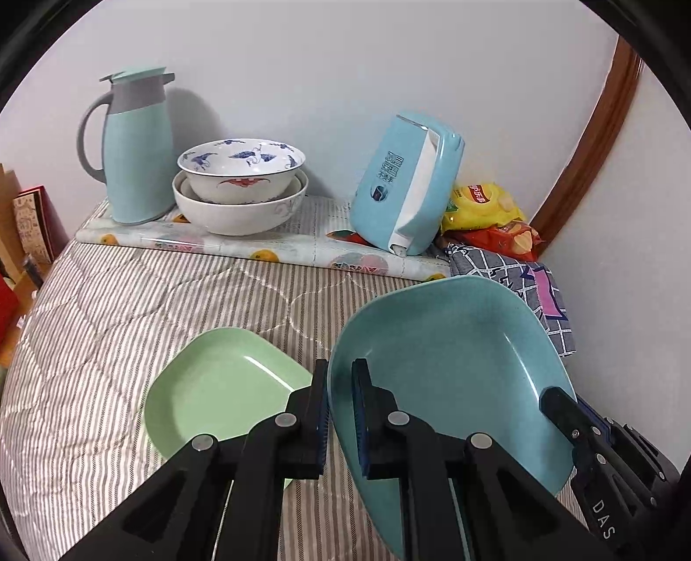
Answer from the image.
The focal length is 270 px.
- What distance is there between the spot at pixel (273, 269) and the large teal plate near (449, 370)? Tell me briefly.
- About 260 mm, straight-line.
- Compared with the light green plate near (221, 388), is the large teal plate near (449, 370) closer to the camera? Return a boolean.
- True
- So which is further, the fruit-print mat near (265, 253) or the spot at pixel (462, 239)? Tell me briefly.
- Farther: the spot at pixel (462, 239)
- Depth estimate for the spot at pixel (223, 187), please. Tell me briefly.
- 280 mm, roughly.
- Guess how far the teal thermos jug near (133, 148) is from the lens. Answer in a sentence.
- It's about 249 mm away.
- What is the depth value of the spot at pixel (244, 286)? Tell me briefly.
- Estimated at 312 mm.
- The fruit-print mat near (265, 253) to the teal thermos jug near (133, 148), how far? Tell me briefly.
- Straight line: 254 mm.
